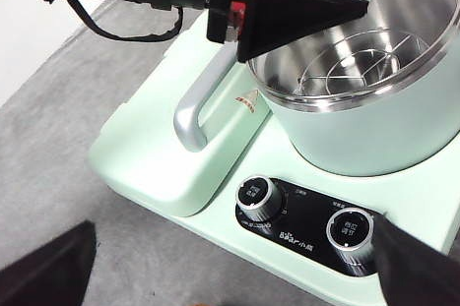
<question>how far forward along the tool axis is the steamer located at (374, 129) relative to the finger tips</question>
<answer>17.3 cm along the approach axis.</answer>
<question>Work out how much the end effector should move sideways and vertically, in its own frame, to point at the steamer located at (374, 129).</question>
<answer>Shift 9.4 cm to the right and 3.7 cm down.</answer>
